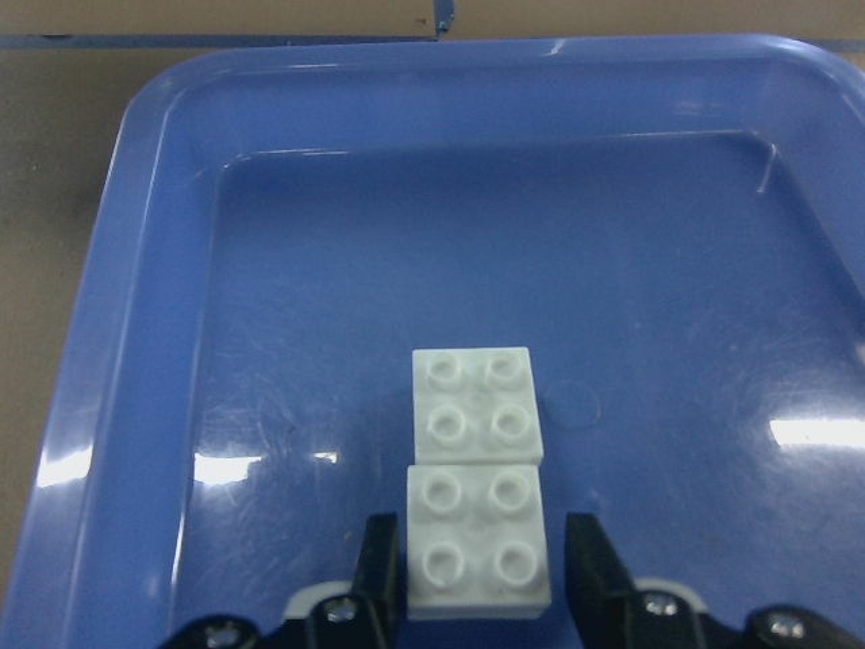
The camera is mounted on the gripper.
<question>open gripper how much for the white block at <476, 517>? Answer in centimeters.</question>
<answer>3 cm</answer>
